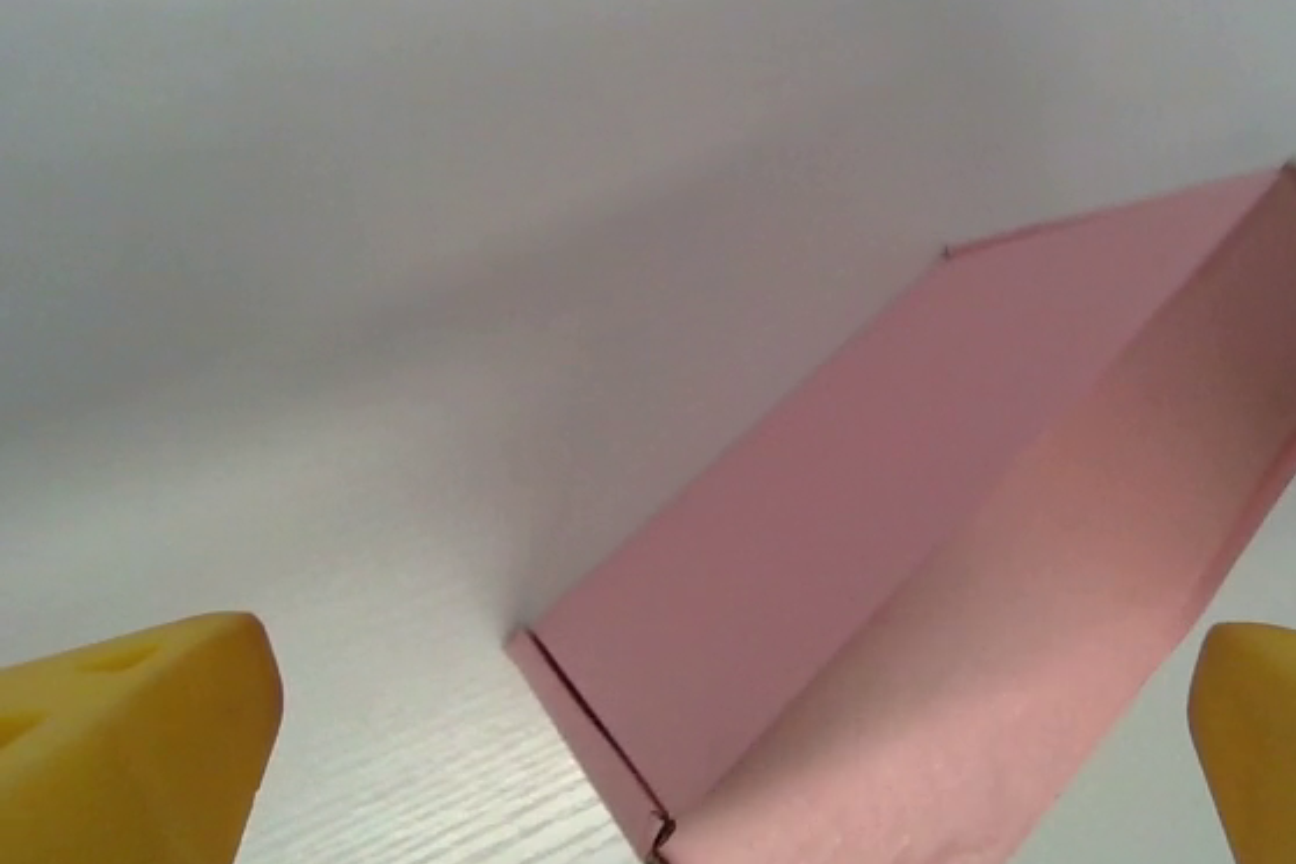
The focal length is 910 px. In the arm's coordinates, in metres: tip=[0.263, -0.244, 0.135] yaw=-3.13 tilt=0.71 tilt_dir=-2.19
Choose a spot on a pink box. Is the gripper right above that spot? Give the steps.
Pink box: at (853, 658)
Spot straight below the gripper: (513, 533)
Offset right in the image ~ 0.026 m
Offset up in the image ~ -0.007 m
Image right, in the arm's axes = (cos(yaw), sin(yaw)) = (cos(-3.13), sin(-3.13)) = (-1.000, -0.012)
Image up, in the arm's axes = (-sin(yaw), cos(yaw)) = (0.012, -1.000)
Move = offset right * image right + offset up * image up = 0.026 * (-1.000, -0.012) + (-0.007) * (0.012, -1.000) = (-0.026, 0.007) m
New position = tip + move = (0.263, -0.244) + (-0.026, 0.007) = (0.237, -0.237) m
Length of the move = sqrt((-0.026)**2 + 0.007**2) = 0.027 m
Lined up (within 0.02 m)? 0.027 >= 0.02, so no
